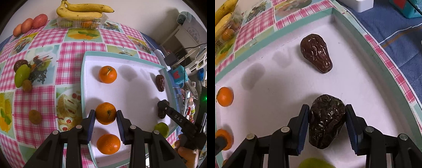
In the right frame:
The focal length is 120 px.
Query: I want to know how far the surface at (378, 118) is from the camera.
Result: 11.9 cm
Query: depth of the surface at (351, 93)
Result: 13.7 cm
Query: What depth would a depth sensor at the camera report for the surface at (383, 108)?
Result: 12.1 cm
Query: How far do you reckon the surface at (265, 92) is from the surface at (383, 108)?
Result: 16.5 cm
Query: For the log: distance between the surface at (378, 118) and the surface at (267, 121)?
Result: 14.6 cm
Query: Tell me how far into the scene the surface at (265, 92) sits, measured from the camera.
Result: 16.6 cm
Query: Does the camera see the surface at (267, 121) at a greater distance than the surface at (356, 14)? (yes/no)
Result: no
